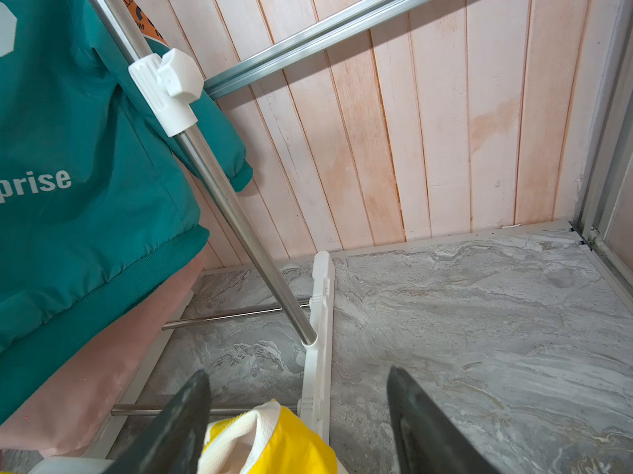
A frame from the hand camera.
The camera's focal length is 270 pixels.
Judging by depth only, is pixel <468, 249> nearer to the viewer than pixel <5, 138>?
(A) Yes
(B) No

B

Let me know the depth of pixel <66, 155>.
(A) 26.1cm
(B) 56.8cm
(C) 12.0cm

A

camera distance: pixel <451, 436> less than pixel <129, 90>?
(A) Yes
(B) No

A

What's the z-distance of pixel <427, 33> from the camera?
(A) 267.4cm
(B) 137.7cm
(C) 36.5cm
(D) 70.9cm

C

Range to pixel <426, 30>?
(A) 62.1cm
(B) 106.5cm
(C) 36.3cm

C

